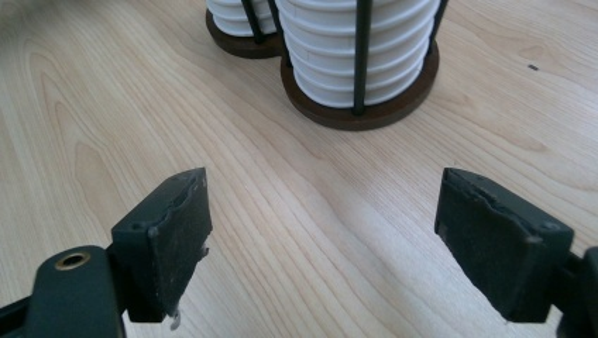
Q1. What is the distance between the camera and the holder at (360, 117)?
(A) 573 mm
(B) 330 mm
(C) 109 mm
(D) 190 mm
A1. D

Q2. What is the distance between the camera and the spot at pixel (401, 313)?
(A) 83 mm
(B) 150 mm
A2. B

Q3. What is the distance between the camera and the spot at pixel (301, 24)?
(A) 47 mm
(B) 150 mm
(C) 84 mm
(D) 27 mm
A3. B

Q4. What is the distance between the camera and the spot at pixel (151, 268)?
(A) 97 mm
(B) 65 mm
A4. B

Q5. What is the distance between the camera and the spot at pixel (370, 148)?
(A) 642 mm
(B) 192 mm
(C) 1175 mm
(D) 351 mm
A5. B

